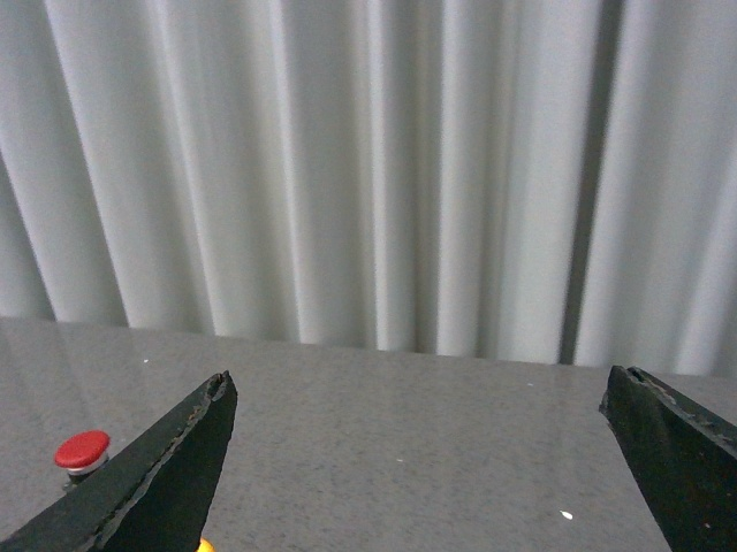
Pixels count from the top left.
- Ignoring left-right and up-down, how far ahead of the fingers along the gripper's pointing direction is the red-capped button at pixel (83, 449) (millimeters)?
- About 172 millimeters.
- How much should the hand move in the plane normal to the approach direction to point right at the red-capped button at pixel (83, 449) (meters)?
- Left 0.238 meters, down 0.230 meters.
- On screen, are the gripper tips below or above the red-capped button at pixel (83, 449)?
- Above.
